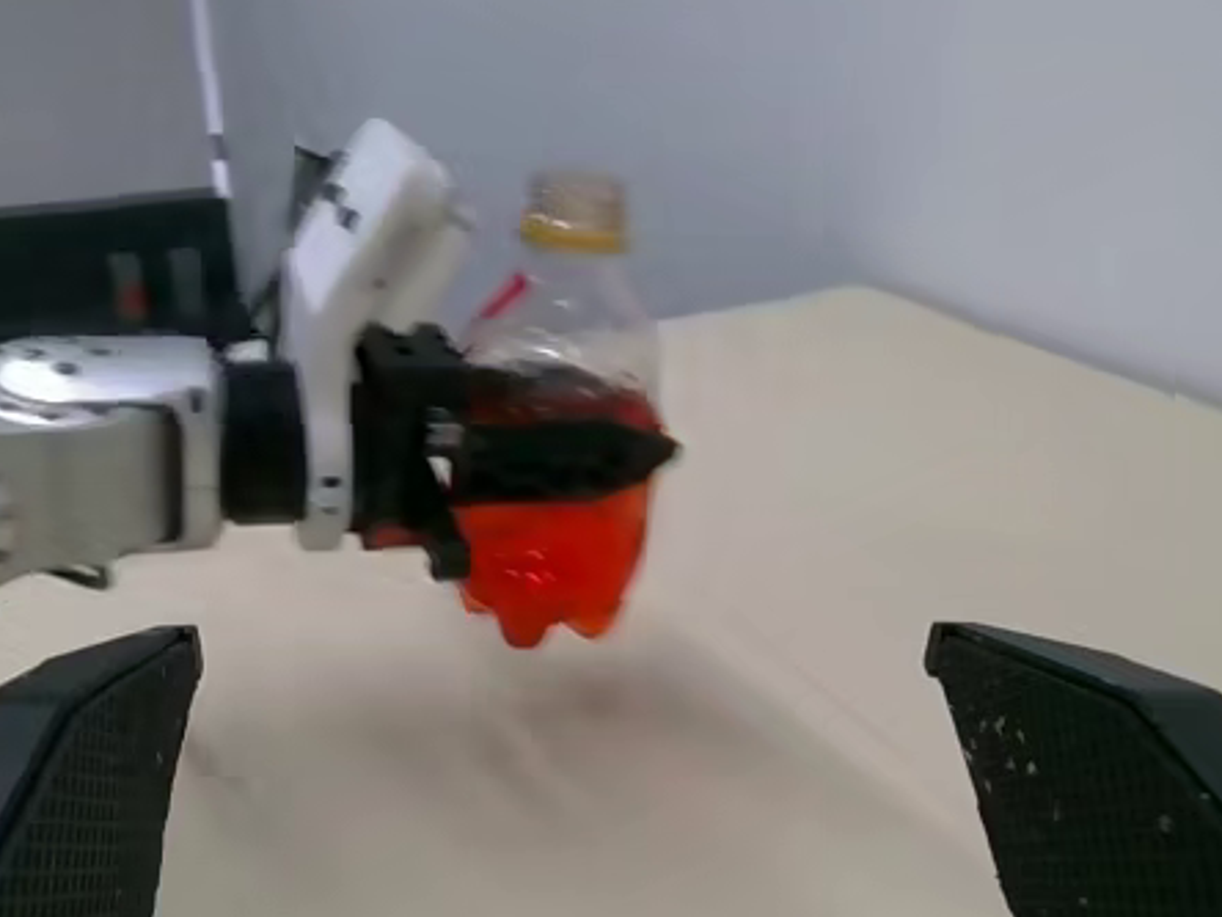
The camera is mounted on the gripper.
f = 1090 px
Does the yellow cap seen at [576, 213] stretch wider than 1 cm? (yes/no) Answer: Yes
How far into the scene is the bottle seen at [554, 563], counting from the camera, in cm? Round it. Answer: From where the picture was taken, the bottle seen at [554, 563] is about 34 cm away.
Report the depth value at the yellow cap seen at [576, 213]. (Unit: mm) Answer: The yellow cap seen at [576, 213] sits 333 mm from the camera.
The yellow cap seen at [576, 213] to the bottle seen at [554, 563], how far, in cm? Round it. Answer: The segment joining the yellow cap seen at [576, 213] and the bottle seen at [554, 563] has a length of 11 cm.
